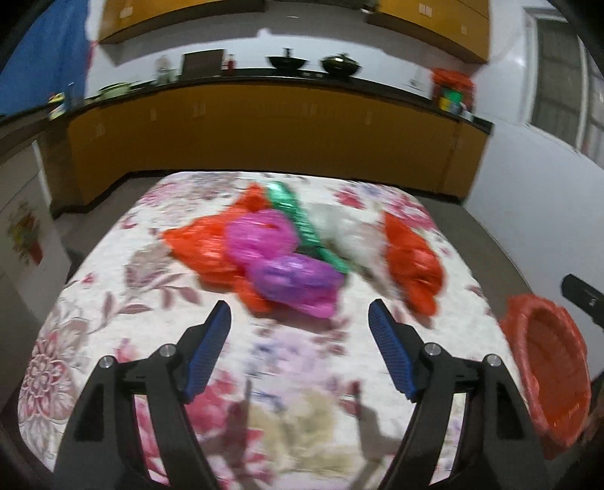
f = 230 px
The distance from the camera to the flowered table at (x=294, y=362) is 16.9 cm.
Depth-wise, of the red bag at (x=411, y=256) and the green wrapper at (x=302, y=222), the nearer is the red bag.
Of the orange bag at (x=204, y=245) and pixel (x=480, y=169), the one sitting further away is pixel (x=480, y=169).
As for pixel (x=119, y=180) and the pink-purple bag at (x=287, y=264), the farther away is pixel (x=119, y=180).
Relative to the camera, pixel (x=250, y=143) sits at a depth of 147.9 cm.
